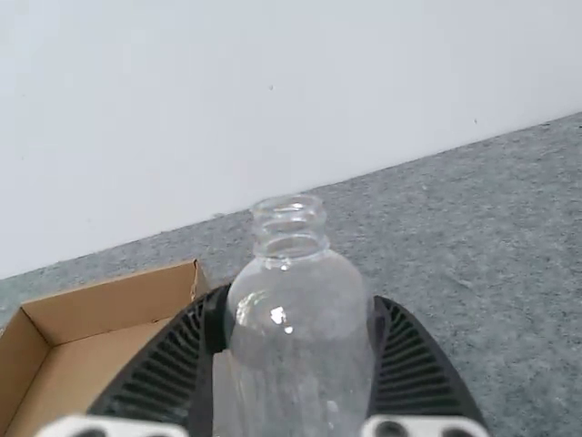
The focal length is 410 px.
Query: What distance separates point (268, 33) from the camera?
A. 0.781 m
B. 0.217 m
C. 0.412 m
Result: C
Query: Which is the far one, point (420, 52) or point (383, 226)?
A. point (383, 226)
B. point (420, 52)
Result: B
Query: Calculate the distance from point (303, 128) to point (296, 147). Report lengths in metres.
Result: 0.023 m
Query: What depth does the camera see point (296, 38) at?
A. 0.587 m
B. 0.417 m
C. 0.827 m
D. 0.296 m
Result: B
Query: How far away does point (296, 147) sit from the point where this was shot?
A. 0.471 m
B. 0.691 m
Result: A
